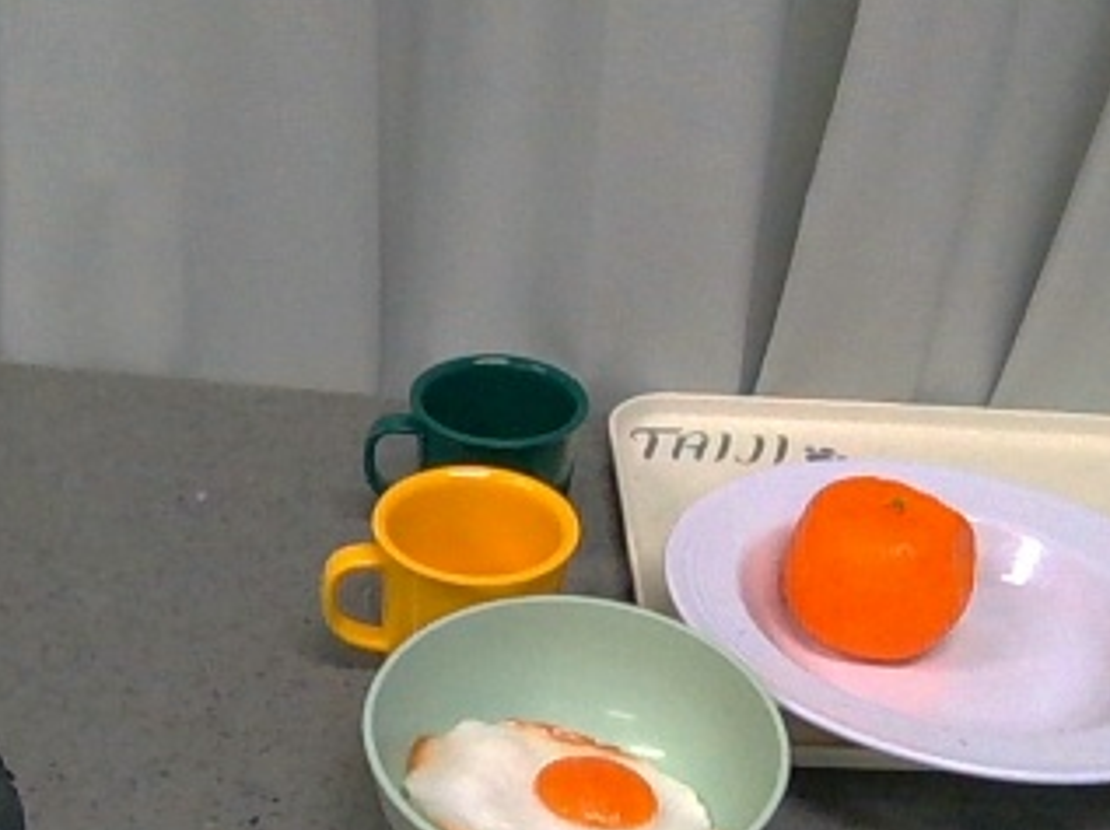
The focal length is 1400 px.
<question>Would the orange go between two walls 1 inch apart?
[A] Yes
[B] No</question>
<answer>B</answer>
